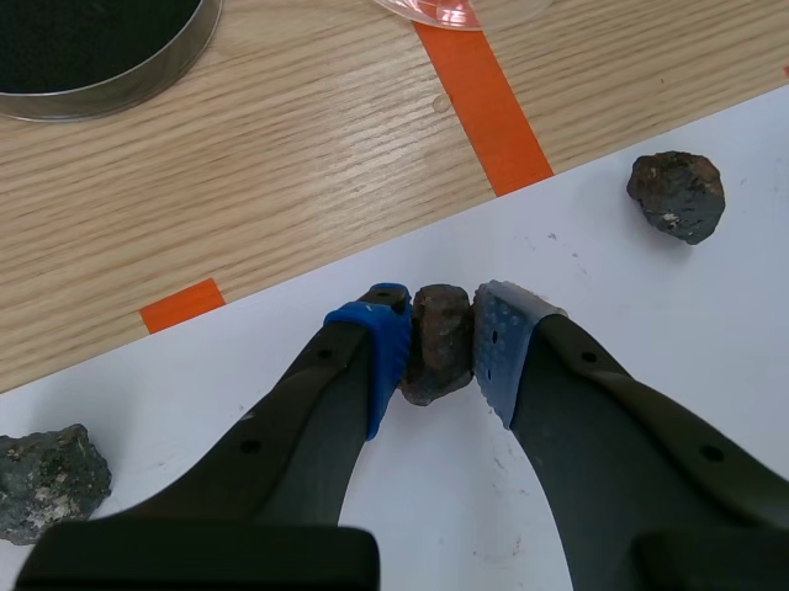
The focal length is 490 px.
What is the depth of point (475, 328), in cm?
14.7
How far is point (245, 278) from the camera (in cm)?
12.7
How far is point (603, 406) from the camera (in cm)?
8.9
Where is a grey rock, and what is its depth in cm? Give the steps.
Position in the image: (674, 185)
Endpoints: (632, 170), (721, 212)
Apparent size = sqrt((721 - 632)^2 + (212 - 170)^2) = 98 px
Physical size ≈ 2.6 cm
Depth = focal length * physical size / apparent size = 490 * 2.6 / 98 = 13.0 cm
